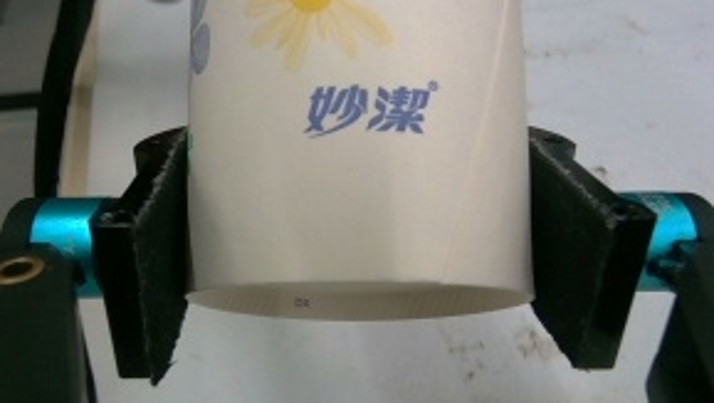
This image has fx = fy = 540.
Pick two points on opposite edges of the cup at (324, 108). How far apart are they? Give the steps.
Actual size ≈ 5.3 cm
Opposite edges: (191, 108), (522, 108)
Size in pixels = 522 - 191 = 331 px
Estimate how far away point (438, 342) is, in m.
0.209
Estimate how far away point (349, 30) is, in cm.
7.6
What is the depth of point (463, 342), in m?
0.208
